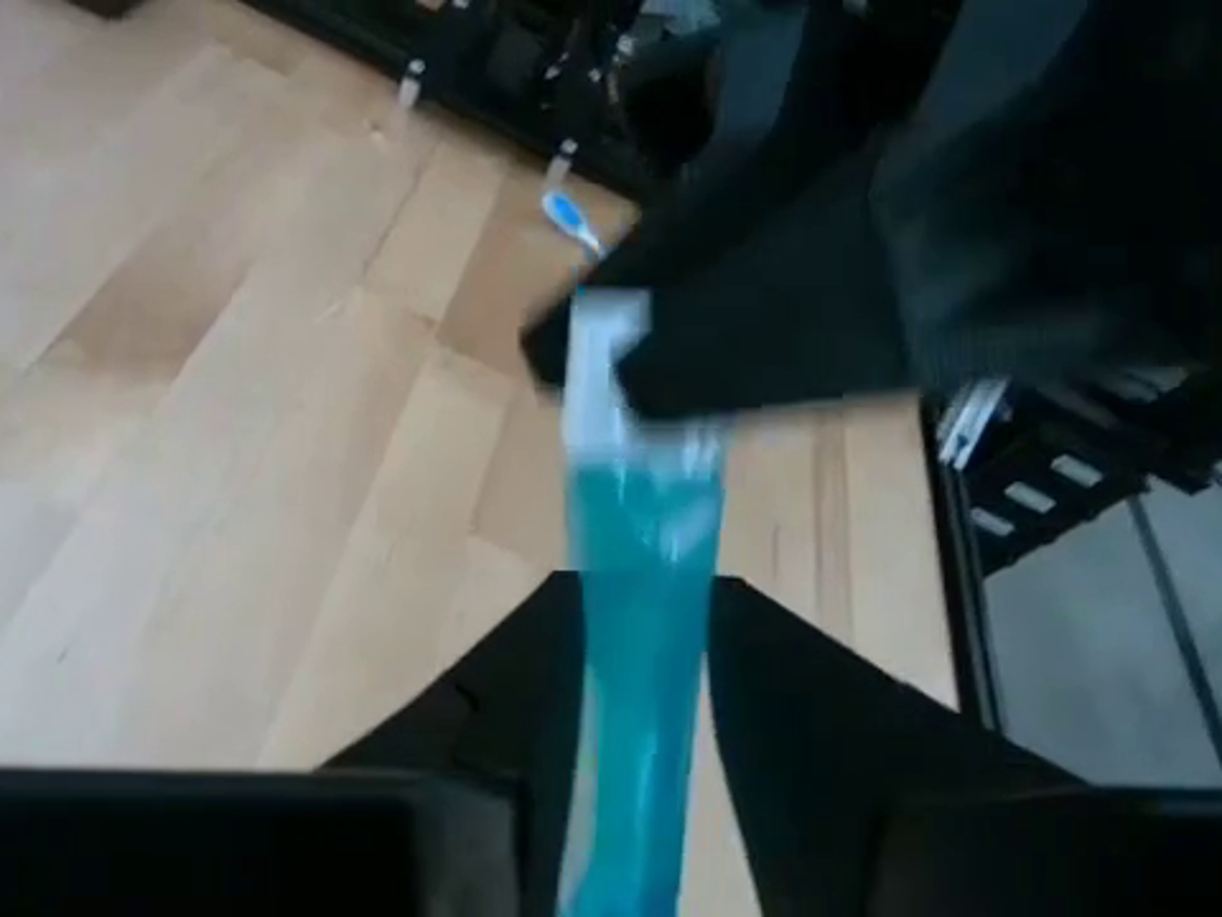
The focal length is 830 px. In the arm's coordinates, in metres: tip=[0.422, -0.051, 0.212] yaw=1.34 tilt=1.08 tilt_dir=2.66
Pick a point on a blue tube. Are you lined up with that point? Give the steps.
Blue tube: at (632, 635)
Going straight down, the gripper lands at: (641, 610)
Gap right in the picture: about 0.000 m
Gap up in the picture: about -0.002 m
Picture right, in the arm's axes = (cos(yaw), sin(yaw)) = (cos(1.34), sin(1.34)) = (0.229, 0.973)
Picture up, in the arm's axes = (-sin(yaw), cos(yaw)) = (-0.973, 0.229)
Move = gap right * picture right + gap up * picture up = 0.000 * (0.229, 0.973) + (-0.002) * (-0.973, 0.229) = (0.002, 0.000) m
New position = tip + move = (0.422, -0.051) + (0.002, 0.000) = (0.424, -0.051) m
Distance to move = sqrt(0.002^2 + 0.000^2) = 0.002 m
Lined up (within 0.02 m)? 0.002 < 0.02, so yes
